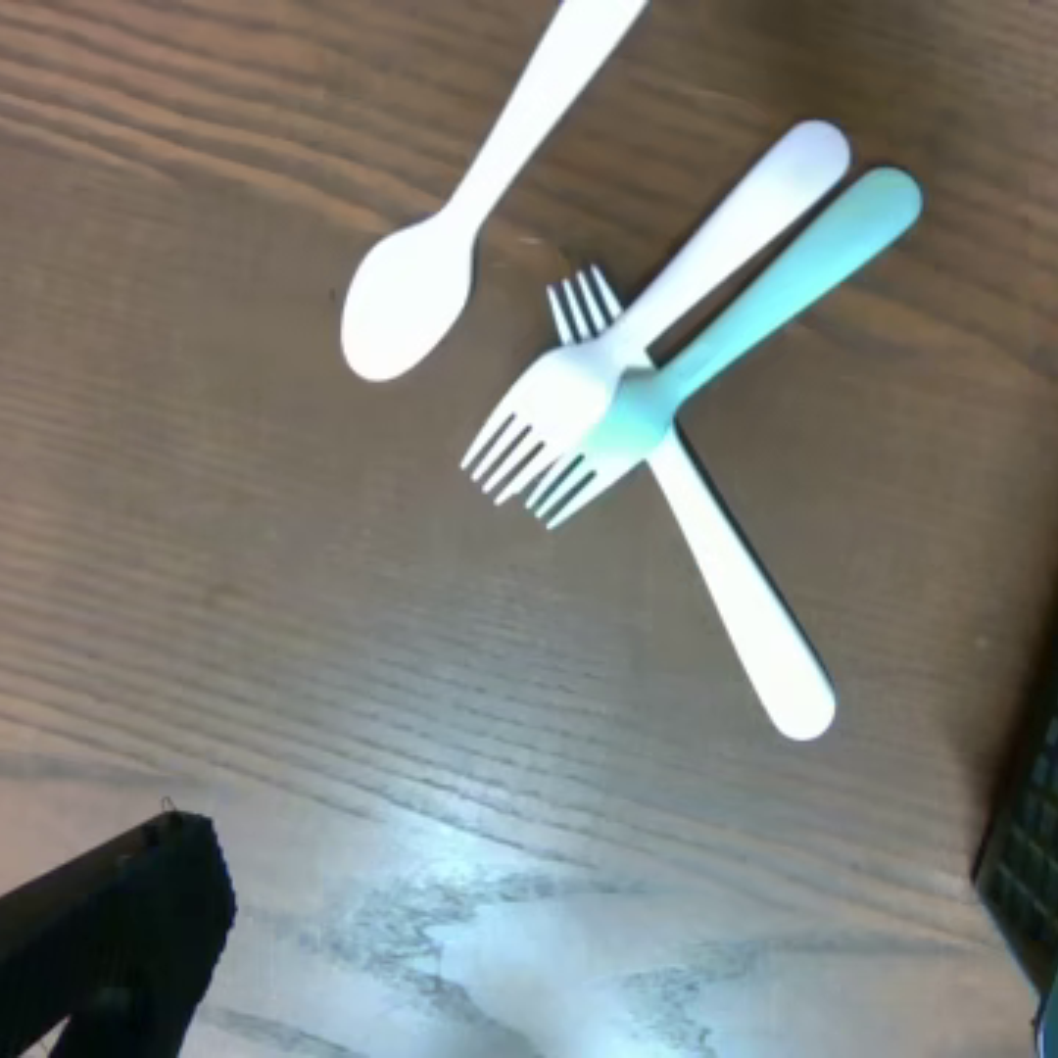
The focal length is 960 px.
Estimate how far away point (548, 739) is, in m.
0.302
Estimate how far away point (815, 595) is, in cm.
30.6
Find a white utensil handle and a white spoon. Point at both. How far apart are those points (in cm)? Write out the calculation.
White utensil handle: at (774, 648), depth ≈ 30.5 cm
White spoon: at (407, 295), depth ≈ 29.5 cm
Offset across the image ≈ 15.9 cm
Depth offset = 30.5 − 29.5 = 1.0 cm
Distance = √(offset across the image² + depth offset²) = √(15.9² + 1.0²) = 15.9 cm
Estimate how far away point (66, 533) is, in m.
0.293
